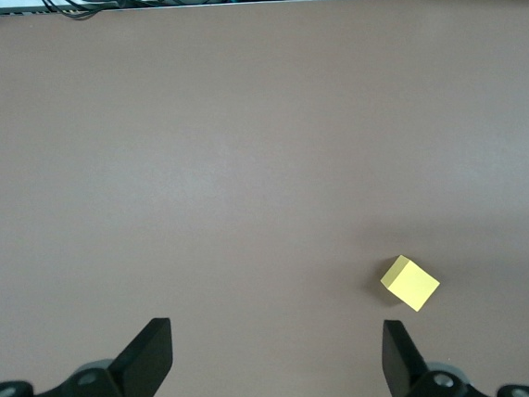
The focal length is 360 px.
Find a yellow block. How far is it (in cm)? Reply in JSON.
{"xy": [406, 280], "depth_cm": 58.4}
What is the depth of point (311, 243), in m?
0.648
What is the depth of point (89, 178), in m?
0.652
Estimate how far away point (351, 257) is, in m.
0.647
